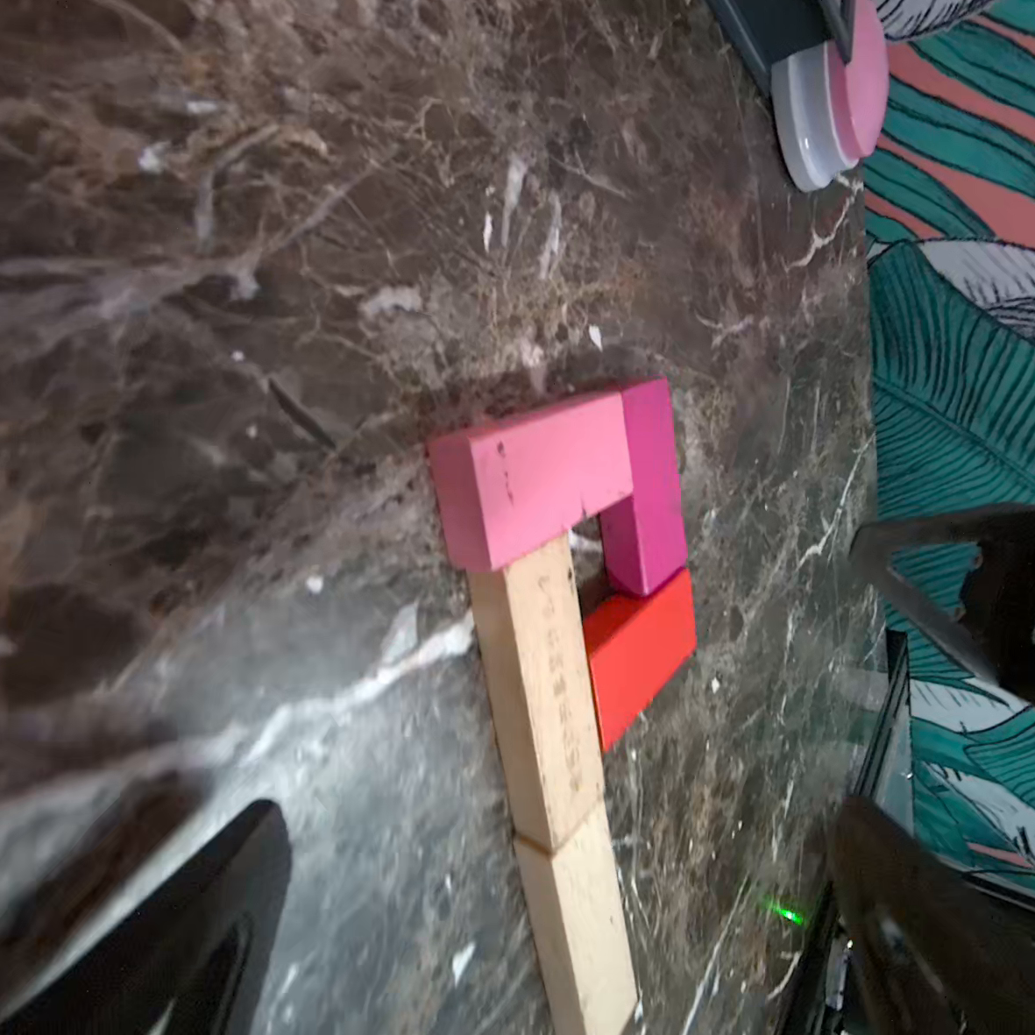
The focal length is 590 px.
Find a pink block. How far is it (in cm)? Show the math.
Position in the image: (530, 471)
Opposite edges: (518, 416), (552, 537)
Size in pixels = sqrt((552 - 518)**2 + (537 - 416)**2) = 126 px
Physical size ~ 2.9 cm
Depth = focal length * physical size / size in pixels = 590 * 2.9 / 126 = 13.6 cm
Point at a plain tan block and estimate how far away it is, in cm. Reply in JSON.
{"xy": [571, 887], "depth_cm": 16.0}
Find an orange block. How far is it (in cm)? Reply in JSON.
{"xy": [641, 631], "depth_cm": 18.1}
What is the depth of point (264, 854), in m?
0.089
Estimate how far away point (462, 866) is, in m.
0.148
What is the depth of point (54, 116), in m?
0.083
